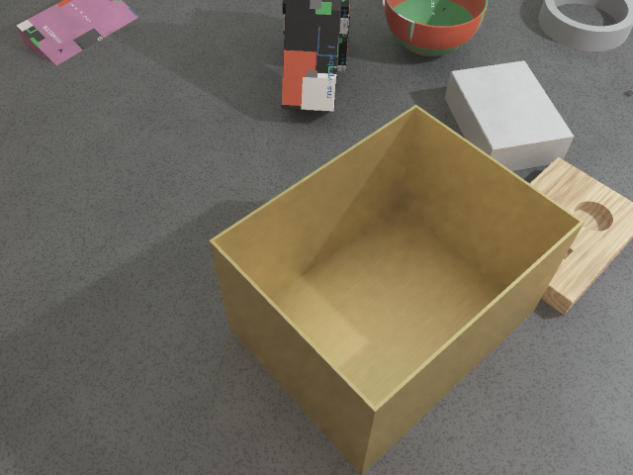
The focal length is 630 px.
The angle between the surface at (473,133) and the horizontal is 90°.
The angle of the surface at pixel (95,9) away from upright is 69°.
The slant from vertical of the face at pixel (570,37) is 0°.
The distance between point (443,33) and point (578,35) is 157 millimetres.
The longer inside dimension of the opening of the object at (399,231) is 174 millimetres.
